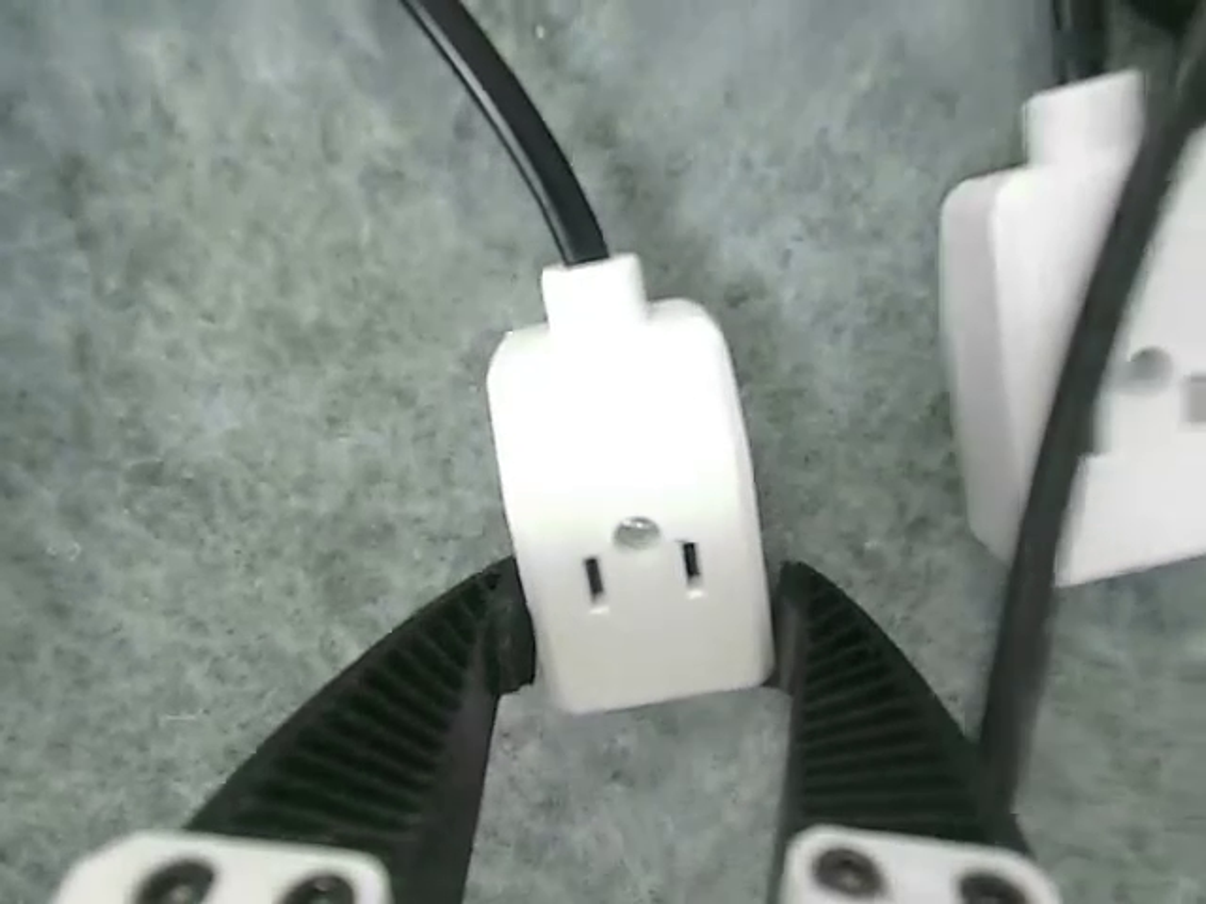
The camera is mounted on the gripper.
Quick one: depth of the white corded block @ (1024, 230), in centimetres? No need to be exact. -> 10 cm
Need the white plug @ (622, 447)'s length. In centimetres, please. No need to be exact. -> 6 cm
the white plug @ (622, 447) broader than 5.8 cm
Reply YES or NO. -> NO
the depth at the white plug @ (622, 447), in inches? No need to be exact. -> 4 in
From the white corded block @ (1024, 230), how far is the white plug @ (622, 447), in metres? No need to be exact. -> 0.05 m
